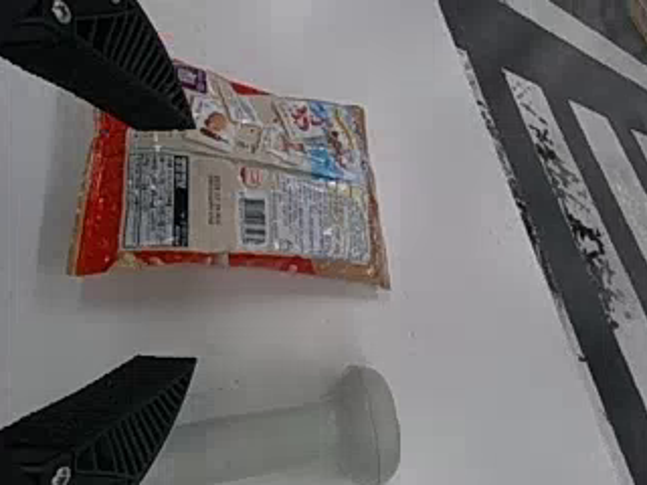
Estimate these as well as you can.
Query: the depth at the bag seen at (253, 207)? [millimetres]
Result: approximately 290 mm
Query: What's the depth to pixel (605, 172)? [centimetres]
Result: approximately 274.9 cm
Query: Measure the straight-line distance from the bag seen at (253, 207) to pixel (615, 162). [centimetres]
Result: approximately 340.0 cm
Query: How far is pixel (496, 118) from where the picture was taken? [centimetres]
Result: approximately 228.6 cm
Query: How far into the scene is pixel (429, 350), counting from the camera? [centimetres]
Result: approximately 36.6 cm
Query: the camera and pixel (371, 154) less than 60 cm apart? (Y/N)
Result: Y
